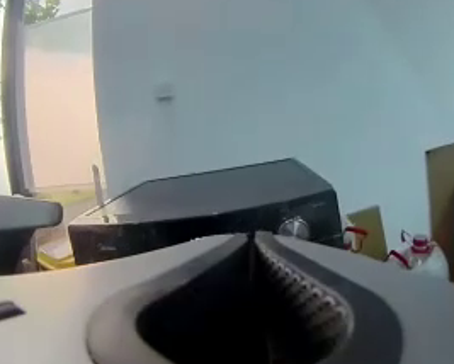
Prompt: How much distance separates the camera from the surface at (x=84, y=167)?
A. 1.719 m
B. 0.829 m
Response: A

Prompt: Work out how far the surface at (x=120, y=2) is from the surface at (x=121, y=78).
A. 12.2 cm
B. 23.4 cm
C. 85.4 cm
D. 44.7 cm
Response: D

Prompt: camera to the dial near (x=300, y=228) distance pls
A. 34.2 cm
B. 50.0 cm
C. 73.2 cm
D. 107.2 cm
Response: B

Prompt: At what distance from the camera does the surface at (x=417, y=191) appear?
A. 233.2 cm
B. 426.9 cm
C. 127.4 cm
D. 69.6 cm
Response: C

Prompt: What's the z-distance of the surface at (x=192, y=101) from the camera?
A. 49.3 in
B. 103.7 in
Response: A

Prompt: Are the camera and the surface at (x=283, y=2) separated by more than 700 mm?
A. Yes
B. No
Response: A

